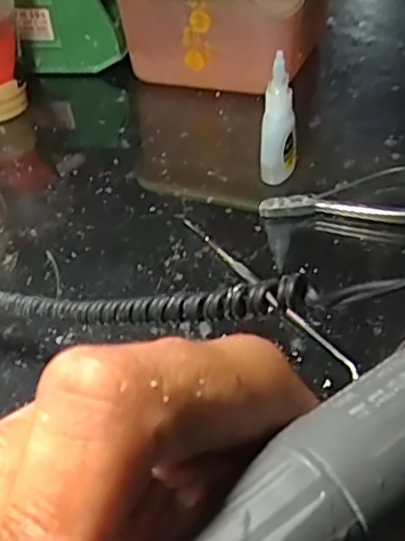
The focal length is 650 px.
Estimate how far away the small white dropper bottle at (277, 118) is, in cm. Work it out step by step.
Opposite edges: (278, 50), (277, 185)
Real size ≈ 9.1 cm
Size in the image = √((278 - 277)² + (185 - 50)²) = 135 px
Distance from the camera = focal length × real size / size in the image = 650 × 9.1 / 135 = 43.8 cm
